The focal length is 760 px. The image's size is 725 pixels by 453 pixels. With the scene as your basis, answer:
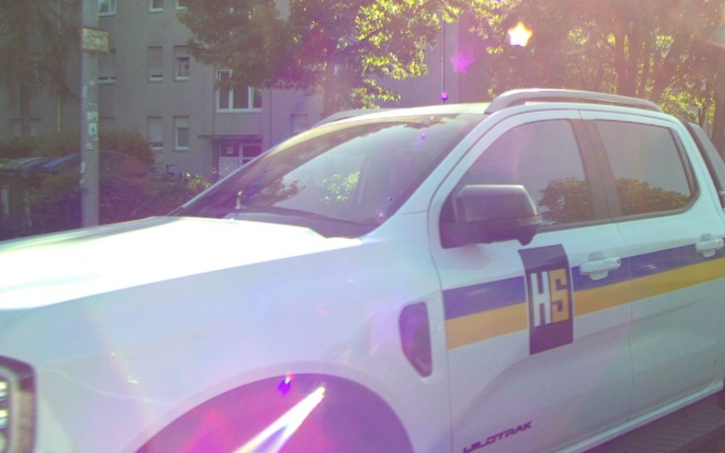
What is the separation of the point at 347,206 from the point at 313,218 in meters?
0.15

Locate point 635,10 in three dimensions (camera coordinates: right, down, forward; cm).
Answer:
(702, -536, 1890)

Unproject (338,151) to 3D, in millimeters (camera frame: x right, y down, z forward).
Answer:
(-96, -284, 2949)

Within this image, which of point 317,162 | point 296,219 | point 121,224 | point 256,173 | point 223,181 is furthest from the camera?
point 223,181

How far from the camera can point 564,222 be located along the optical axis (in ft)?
9.31

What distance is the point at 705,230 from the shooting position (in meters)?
3.41

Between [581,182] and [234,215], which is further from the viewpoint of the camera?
[581,182]

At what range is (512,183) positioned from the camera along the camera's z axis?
2.42 metres

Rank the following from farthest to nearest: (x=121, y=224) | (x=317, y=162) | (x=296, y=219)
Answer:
(x=317, y=162)
(x=121, y=224)
(x=296, y=219)

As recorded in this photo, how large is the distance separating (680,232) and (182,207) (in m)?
2.22

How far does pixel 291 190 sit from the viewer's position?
2806 millimetres

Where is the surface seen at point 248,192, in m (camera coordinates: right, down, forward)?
(-0.47, -0.14, 3.13)

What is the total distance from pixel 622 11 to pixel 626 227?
2067 centimetres

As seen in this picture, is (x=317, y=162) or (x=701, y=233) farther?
(x=701, y=233)

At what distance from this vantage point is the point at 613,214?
3.06 metres

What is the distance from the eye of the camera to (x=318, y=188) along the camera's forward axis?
109 inches

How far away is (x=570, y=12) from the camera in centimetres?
2105

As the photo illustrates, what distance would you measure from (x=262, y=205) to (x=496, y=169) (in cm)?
89

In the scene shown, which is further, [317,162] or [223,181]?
[223,181]

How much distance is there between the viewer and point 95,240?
2.37 metres

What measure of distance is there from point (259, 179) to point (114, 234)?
0.84 metres

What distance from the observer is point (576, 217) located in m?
2.94

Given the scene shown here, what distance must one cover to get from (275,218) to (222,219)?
249mm
